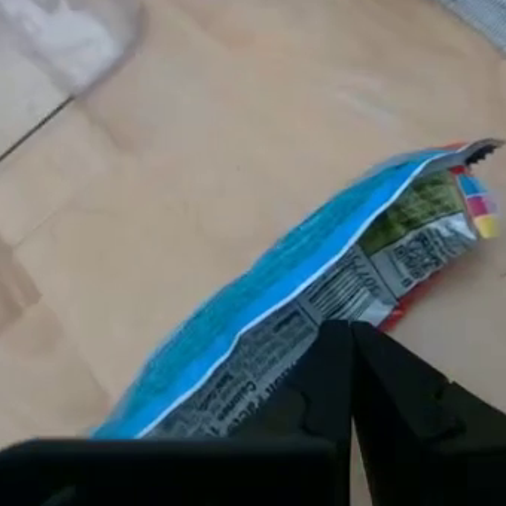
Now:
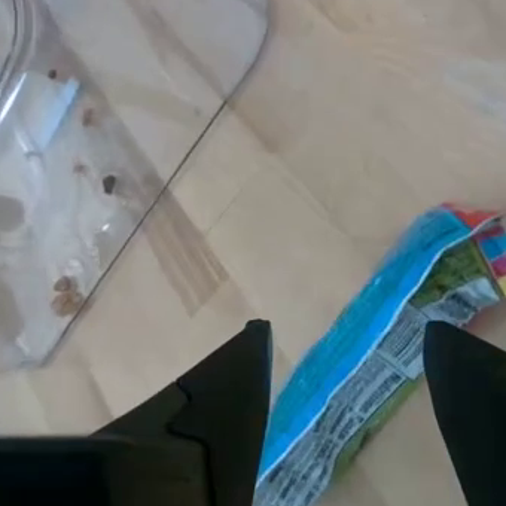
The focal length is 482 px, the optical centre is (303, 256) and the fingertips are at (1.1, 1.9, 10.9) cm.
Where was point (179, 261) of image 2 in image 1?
out of view
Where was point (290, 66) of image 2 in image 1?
[158, 71]
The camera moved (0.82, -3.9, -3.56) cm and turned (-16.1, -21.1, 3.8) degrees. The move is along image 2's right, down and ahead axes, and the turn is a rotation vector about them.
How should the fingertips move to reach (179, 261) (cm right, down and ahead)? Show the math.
Match in image 1: out of view, so can't triangulate
Depth: about 22.4 cm
Right of the camera = (x - centre x) * depth / focal length = (179 - 303) * 22.4 / 482 = -5.8 cm
Down from the camera = (y - centre y) * depth / focal length = (261 - 256) * 22.4 / 482 = 0.2 cm
Offset = (right, down, depth) - fingertips = (-5.8, 0.2, 22.4) - (1.1, 1.9, 10.9) = (-6.9, -1.7, 11.5) cm
Between the fingers? no
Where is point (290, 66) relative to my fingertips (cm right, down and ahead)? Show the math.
Match in image 1: (158, 71)
Lens distortion: small
Without the rotation = (158, 71) rotated by (16.1, 21.1, -3.8) degrees = (315, -89)
Disparity in y = -89 - 66 = -155 px
Pixels from centre = -89 - 256 = -345 px
Depth = (focal length * move down - pixels from centre * move ahead) / disparity = (482 * (-3.9) - (-345) * (-3.56)) / (-155) = (-1879.8 - 1228.2) / (-155) = -3108 / (-155) = 20.1 cm
Right of the camera = (x - centre x) * depth / focal length = (290 - 303) * 20.1 / 482 = -0.5 cm
Down from the camera = (y - centre y) * depth / focal length = (66 - 256) * 20.1 / 482 = -7.9 cm
Offset = (right, down, depth) - fingertips = (-0.5, -7.9, 20.1) - (1.1, 1.9, 10.9) = (-1.6, -9.8, 9.2) cm
Between the fingers? no
